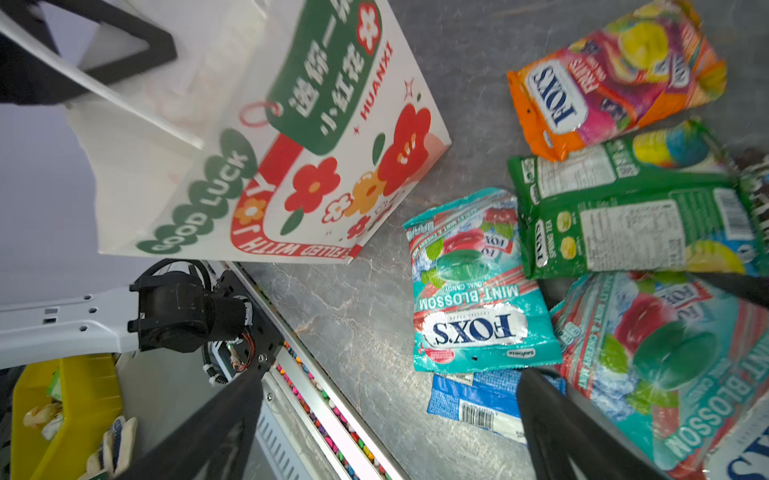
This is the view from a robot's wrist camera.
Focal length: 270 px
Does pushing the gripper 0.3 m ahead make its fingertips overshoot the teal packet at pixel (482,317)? yes
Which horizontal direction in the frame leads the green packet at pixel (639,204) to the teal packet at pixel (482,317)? left
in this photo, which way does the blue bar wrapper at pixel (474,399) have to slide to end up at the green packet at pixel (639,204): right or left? right
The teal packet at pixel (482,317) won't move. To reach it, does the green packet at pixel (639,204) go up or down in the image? down
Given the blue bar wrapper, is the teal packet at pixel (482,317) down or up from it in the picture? up
